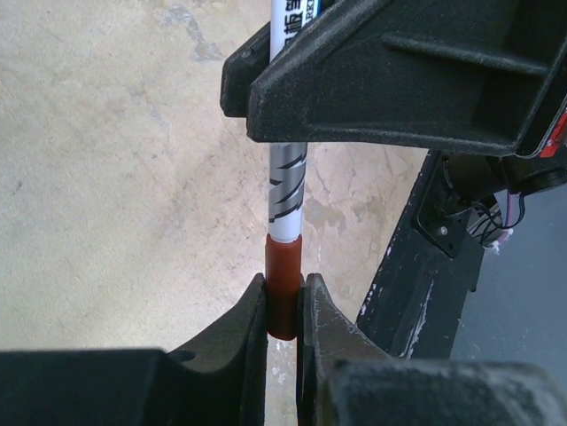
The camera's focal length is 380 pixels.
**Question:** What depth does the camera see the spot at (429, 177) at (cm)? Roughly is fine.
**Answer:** Depth: 43 centimeters.

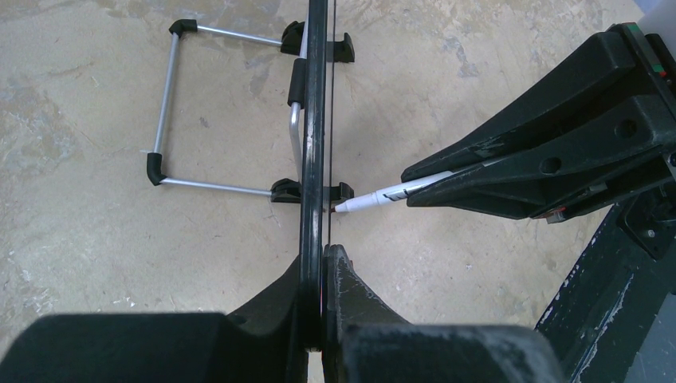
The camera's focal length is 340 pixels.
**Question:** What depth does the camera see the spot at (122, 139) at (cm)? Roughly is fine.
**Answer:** Depth: 28 centimeters.

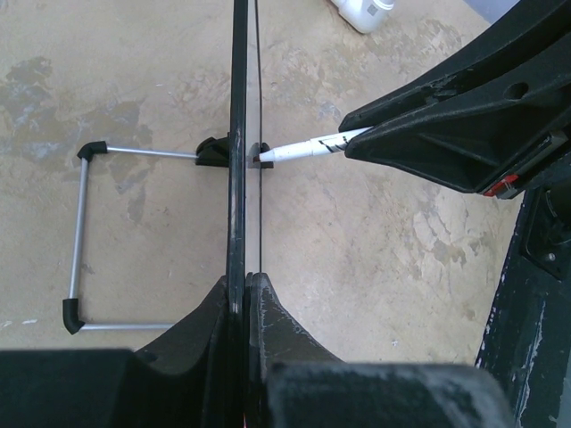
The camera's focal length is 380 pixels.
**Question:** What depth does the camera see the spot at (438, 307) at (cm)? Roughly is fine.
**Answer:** Depth: 41 centimeters.

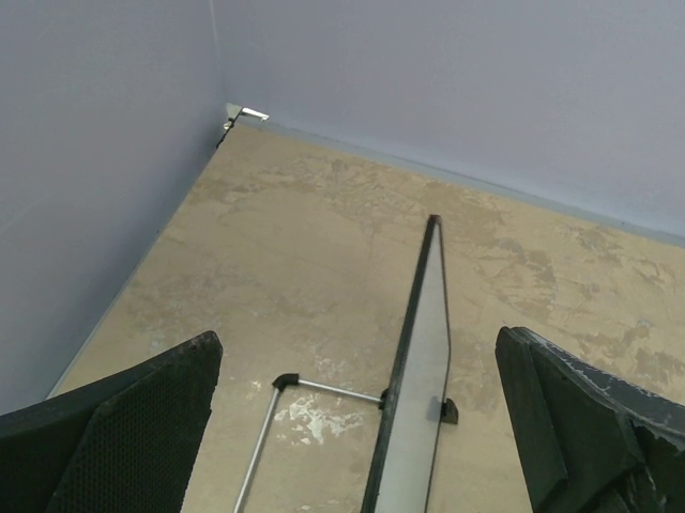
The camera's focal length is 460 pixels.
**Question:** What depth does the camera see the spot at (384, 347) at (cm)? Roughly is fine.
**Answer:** Depth: 46 centimeters.

